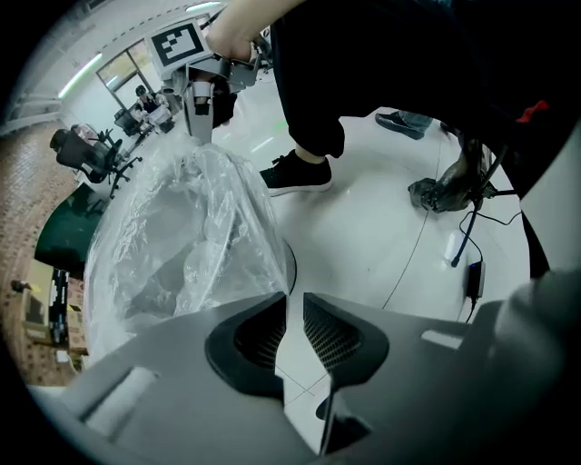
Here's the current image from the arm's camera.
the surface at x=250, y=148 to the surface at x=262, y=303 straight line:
30.2 inches
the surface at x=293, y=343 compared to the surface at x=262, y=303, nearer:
the surface at x=262, y=303
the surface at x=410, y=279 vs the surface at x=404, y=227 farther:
the surface at x=404, y=227
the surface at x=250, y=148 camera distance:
25.6 inches
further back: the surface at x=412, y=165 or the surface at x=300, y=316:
the surface at x=412, y=165
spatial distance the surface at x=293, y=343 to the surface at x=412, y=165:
31.1 inches
